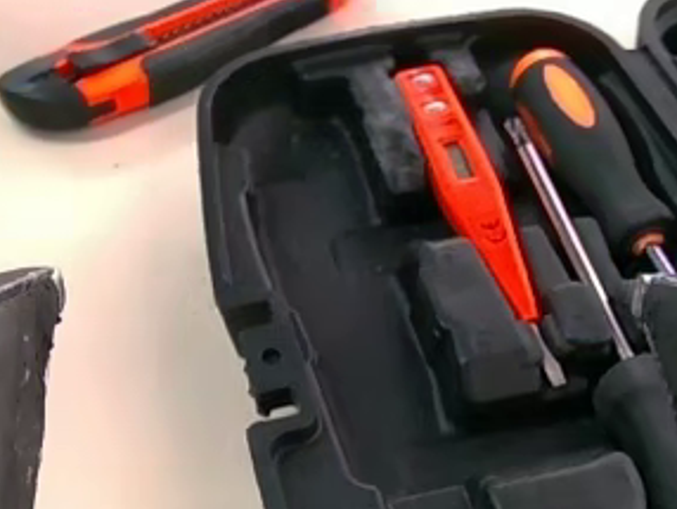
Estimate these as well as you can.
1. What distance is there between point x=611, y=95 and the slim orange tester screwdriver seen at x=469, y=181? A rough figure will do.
Around 6 centimetres, point to point.
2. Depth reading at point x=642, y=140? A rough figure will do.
Its depth is about 28 centimetres.
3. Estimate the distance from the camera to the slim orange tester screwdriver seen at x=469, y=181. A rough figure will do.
The depth is 27 centimetres.
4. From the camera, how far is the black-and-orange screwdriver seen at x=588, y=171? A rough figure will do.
It's roughly 27 centimetres from the lens.
